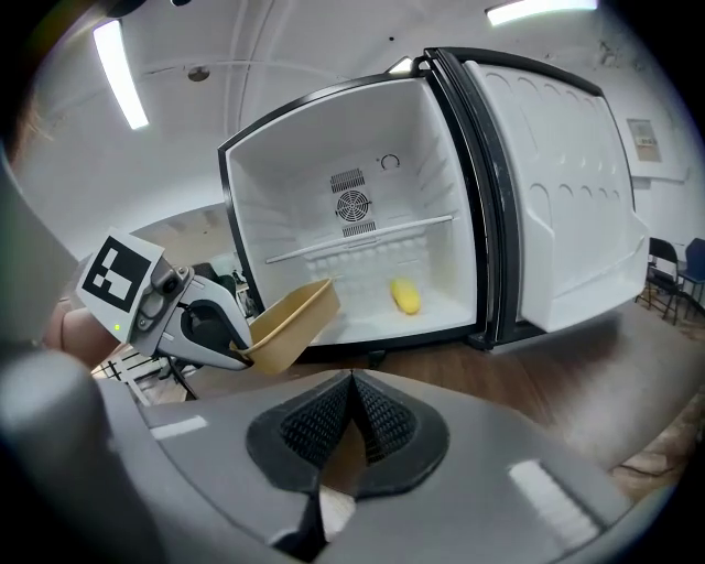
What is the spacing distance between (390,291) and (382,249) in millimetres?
120

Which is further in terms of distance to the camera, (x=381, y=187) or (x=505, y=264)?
(x=381, y=187)

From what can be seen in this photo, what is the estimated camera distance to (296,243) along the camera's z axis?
18.00 inches

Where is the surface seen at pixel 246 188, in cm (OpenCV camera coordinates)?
(-21.9, -19.3, 28.0)

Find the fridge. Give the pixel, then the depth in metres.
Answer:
(364, 221), 0.437 metres

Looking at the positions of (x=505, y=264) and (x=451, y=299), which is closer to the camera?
(x=505, y=264)

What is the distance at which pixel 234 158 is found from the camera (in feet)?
0.796

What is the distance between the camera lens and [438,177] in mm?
249

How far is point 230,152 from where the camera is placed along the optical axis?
23.3 centimetres

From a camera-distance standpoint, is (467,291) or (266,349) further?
(467,291)

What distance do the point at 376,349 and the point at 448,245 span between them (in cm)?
24.0

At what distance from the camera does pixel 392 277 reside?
465 mm

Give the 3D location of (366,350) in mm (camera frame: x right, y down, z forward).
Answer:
(24, 126, 297)

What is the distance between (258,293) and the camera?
30.2 centimetres

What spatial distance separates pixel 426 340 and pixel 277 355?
24.2 cm

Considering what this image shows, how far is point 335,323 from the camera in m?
0.367

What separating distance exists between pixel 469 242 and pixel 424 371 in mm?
216

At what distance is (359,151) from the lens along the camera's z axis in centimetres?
37.7
